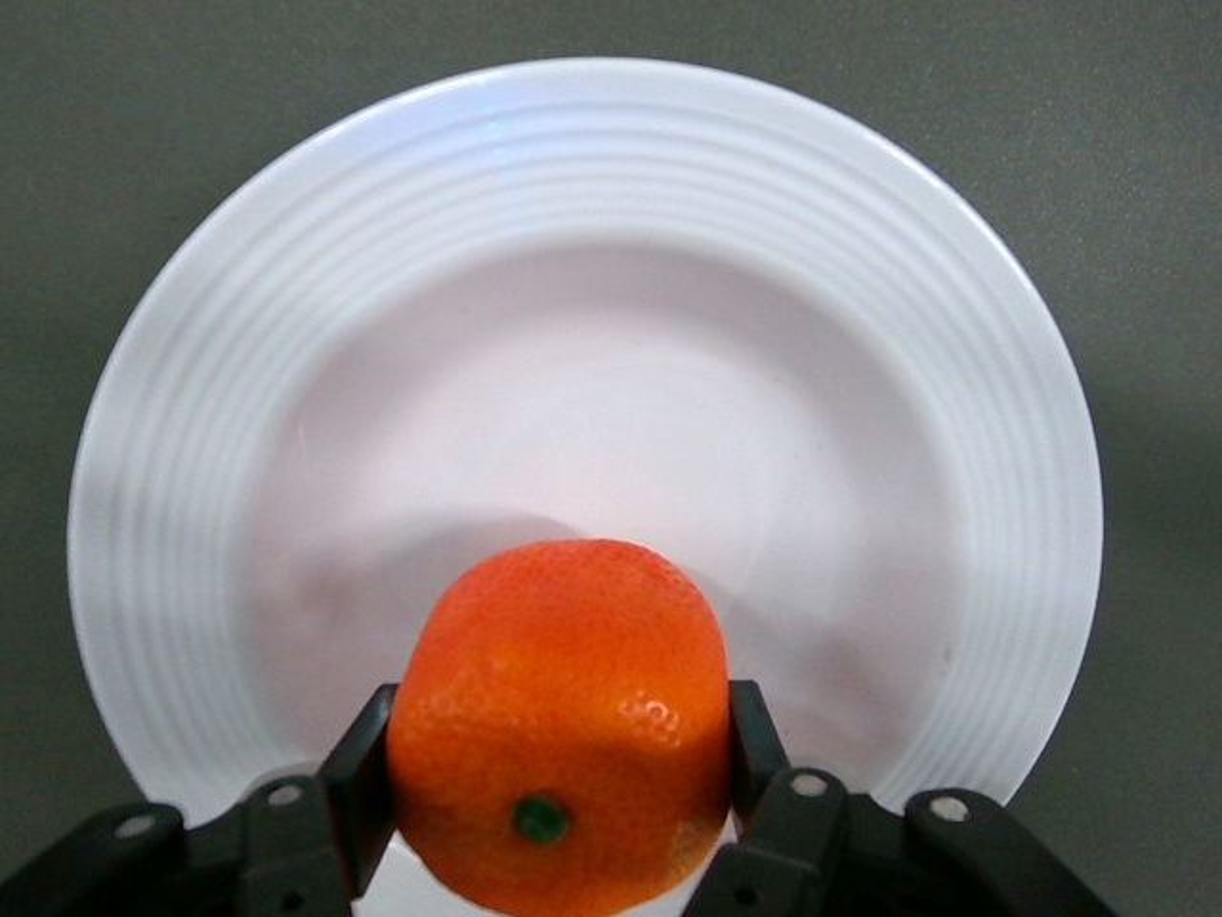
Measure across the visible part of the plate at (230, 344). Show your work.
Real size ≈ 20.1 cm
Opposite edges: (80, 446), (1090, 426)
Apparent size = √((1090 − 80)² + (446 − 426)²) = 1010 px
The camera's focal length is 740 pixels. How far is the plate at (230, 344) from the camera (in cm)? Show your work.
Distance = focal length × real size / apparent size = 740 × 20.1 / 1010 = 14.7 cm
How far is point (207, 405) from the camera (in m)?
0.143
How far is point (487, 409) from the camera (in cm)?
16.7
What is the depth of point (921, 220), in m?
0.143
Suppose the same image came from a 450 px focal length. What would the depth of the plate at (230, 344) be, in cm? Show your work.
Distance = focal length × real size / apparent size = 450 × 20.1 / 1010 = 9.0 cm
